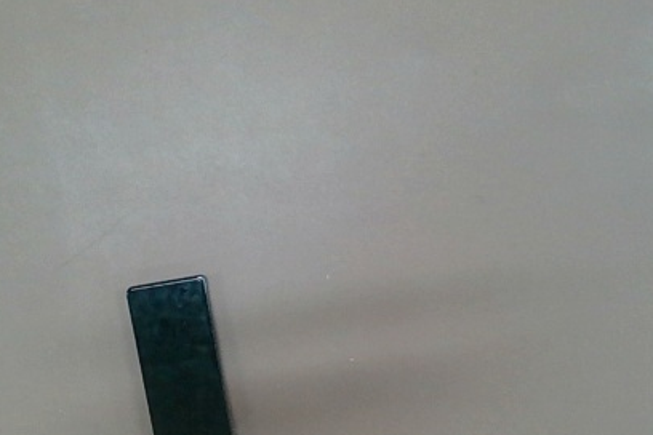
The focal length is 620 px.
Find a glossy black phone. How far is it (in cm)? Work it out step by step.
Pixel: (172, 320)
Endpoints: (141, 371), (218, 357)
Size in pixels = sqrt((218 - 141)**2 + (371 - 357)**2) = 78 px
True size ~ 7.2 cm
Depth = focal length * true size / size in pixels = 620 * 7.2 / 78 = 57.2 cm
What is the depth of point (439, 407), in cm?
58.6
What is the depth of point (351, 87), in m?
0.539
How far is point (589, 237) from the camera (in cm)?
56.6
